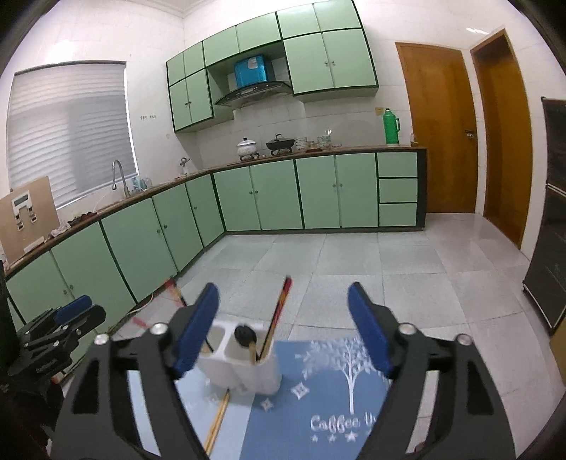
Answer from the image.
1. what is distance of the spot at <309, 241> to the camera
Reply in plain English.
The spot at <309, 241> sits about 2.03 m away.
2. what is distance of the spot at <421, 379> to the camera
Reply in plain English.
Estimated at 0.05 m.
3. Is the distance from the camera to the spot at <375, 400> greater than the distance to the spot at <232, 208>?
no
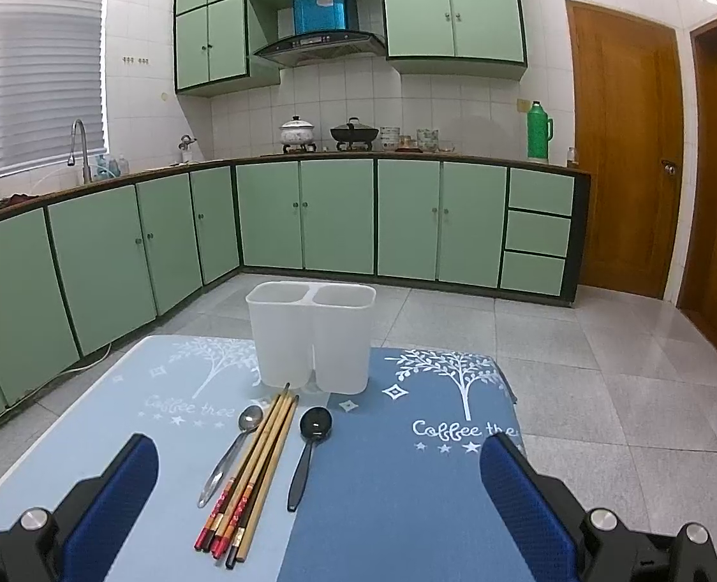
4. what is distance of the spot at <68, 292> to the camera
Reply in plain English.
The spot at <68, 292> sits about 1.30 m away.
5. what is distance of the spot at <401, 572> to the camera
Reply in plain English.
Estimated at 0.25 m.
6. Is the distance from the camera to the spot at <25, 498> greater than the distance to the spot at <380, 277>?
no
